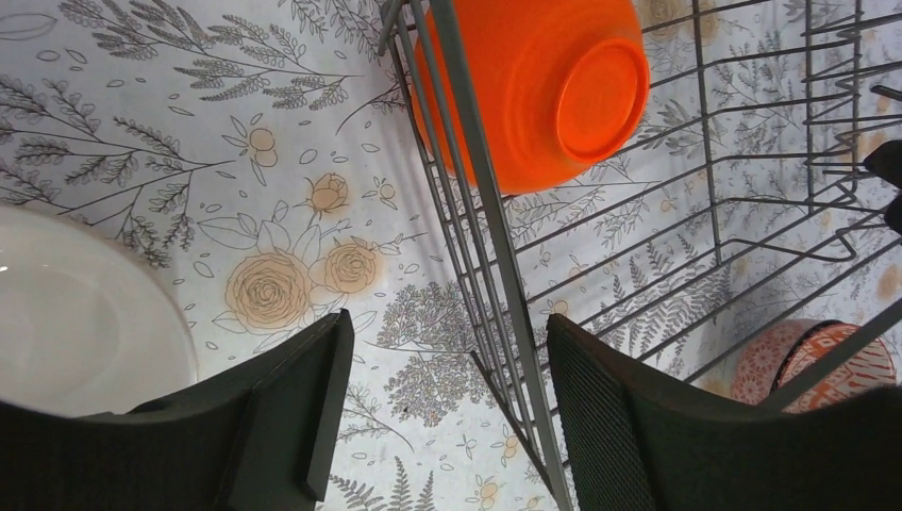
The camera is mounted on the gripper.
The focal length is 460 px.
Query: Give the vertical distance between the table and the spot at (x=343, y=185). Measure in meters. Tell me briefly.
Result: Its height is 0.000 metres.
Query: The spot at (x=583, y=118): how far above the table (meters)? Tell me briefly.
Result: It's 0.084 metres up.
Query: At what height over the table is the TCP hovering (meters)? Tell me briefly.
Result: I'd estimate 0.102 metres.
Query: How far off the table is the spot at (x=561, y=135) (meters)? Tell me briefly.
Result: Its height is 0.083 metres.
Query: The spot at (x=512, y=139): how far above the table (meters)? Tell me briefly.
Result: It's 0.075 metres up.
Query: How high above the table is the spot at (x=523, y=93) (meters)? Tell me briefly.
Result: It's 0.082 metres up.
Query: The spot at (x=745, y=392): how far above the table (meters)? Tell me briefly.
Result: It's 0.038 metres up.
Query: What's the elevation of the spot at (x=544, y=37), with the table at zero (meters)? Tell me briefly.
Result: It's 0.087 metres up.
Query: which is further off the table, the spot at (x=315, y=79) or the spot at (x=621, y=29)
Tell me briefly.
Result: It's the spot at (x=621, y=29).
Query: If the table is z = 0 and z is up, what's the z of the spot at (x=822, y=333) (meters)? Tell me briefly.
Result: It's 0.061 metres up.
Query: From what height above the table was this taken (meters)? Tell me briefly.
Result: It's 0.232 metres up.
